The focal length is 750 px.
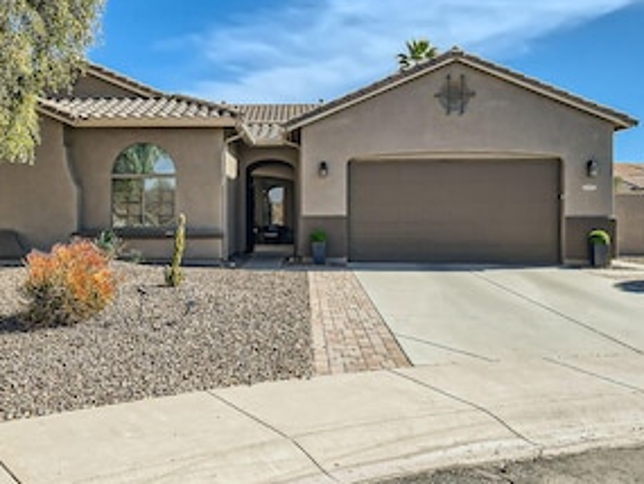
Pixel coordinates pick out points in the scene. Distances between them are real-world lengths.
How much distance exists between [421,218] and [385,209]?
0.94 m

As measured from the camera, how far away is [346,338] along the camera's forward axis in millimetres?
9280

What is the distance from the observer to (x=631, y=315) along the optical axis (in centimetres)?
1134

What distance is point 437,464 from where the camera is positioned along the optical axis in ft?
17.1

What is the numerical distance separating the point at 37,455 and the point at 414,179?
15137 mm

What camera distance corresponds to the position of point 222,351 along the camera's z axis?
813 centimetres

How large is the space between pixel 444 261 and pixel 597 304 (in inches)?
269

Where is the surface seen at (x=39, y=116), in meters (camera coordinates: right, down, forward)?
(-6.62, -2.94, 16.92)

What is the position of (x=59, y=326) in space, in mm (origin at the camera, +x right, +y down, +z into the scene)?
(-3249, 1041, 9051)

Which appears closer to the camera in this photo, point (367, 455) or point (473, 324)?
point (367, 455)

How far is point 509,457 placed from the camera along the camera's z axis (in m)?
5.41

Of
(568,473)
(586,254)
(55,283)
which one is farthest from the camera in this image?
(586,254)

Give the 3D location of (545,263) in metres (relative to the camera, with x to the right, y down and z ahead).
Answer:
(5.55, 0.51, 19.11)

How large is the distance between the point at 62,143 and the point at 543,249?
12.2 meters

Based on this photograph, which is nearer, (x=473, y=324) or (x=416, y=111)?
(x=473, y=324)

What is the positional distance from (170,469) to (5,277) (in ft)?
34.1

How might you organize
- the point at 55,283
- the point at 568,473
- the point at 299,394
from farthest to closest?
the point at 55,283 > the point at 299,394 > the point at 568,473

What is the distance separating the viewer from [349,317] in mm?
10771

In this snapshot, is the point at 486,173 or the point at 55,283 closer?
the point at 55,283

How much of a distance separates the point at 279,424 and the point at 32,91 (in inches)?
393

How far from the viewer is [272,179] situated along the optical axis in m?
28.8

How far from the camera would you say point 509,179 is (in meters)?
19.1

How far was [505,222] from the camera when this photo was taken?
1917 cm
